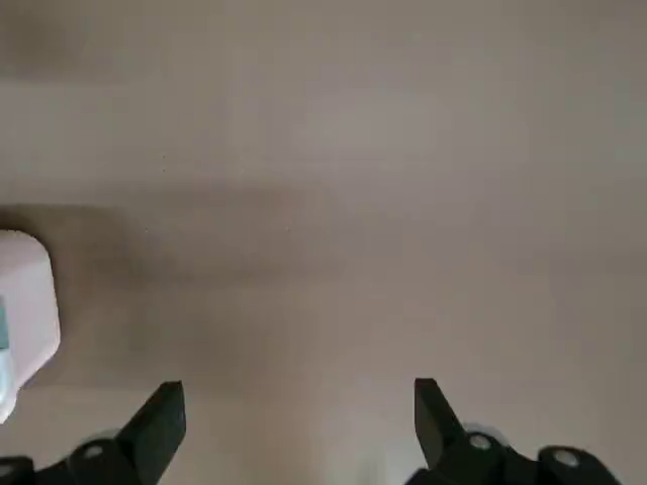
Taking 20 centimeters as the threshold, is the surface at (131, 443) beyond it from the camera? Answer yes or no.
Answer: no
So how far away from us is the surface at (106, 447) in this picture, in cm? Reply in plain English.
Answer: In this image, the depth of the surface at (106, 447) is roughly 9.9 centimeters.
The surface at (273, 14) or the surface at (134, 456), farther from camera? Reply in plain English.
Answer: When the surface at (273, 14) and the surface at (134, 456) are compared by camera distance, the farther is the surface at (273, 14).
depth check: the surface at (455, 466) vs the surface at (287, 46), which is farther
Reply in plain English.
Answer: For the surface at (455, 466) versus the surface at (287, 46), the deeper object is the surface at (287, 46).
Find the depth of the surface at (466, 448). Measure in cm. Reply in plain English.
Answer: Measured from the camera, the surface at (466, 448) is 9.3 centimeters away.
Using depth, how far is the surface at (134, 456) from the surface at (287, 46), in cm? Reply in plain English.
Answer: The surface at (134, 456) and the surface at (287, 46) are 19.2 centimeters apart.
